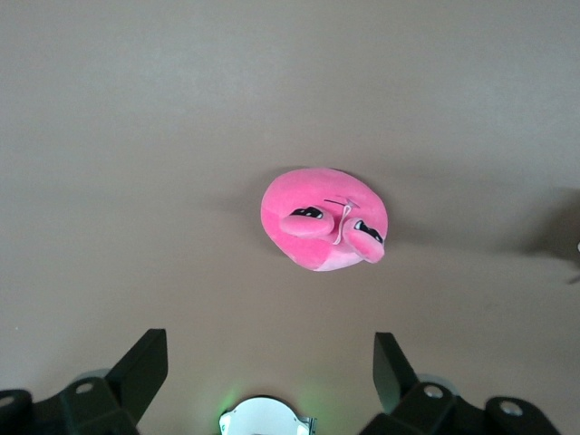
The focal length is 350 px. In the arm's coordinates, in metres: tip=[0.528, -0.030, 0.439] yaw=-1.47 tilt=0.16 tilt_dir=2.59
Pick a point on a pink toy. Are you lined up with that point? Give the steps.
Pink toy: pixel (327, 221)
Going straight down, the gripper lands at: (304, 231)
Gap right in the picture ≈ 0.026 m
Gap up in the picture ≈ 0.009 m
Picture right, in the arm's axes = (cos(yaw), sin(yaw)) = (cos(-1.47), sin(-1.47)) = (0.101, -0.995)
Picture up, in the arm's axes = (-sin(yaw), cos(yaw)) = (0.995, 0.101)
Move = gap right * picture right + gap up * picture up = 0.026 * (0.101, -0.995) + 0.009 * (0.995, 0.101) = (0.012, -0.025) m
Target = tip + move = (0.528, -0.030) + (0.012, -0.025) = (0.540, -0.055) m
Length of the move = sqrt(0.012^2 + (-0.025)^2) = 0.028 m
Lined up (within 0.02 m)? 0.028 >= 0.02, so no
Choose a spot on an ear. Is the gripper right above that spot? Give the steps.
Ear: pixel (357, 235)
Going straight down, the gripper lands at: (304, 231)
Gap right in the picture ≈ 0.060 m
Gap up in the picture ≈ -0.008 m
Picture right, in the arm's axes = (cos(yaw), sin(yaw)) = (cos(-1.47), sin(-1.47)) = (0.101, -0.995)
Picture up, in the arm's axes = (-sin(yaw), cos(yaw)) = (0.995, 0.101)
Move = gap right * picture right + gap up * picture up = 0.060 * (0.101, -0.995) + (-0.008) * (0.995, 0.101) = (-0.002, -0.061) m
Target = tip + move = (0.528, -0.030) + (-0.002, -0.061) = (0.526, -0.091) m
Length of the move = sqrt((-0.002)^2 + (-0.061)^2) = 0.061 m
Lined up (within 0.02 m)? 0.061 >= 0.02, so no
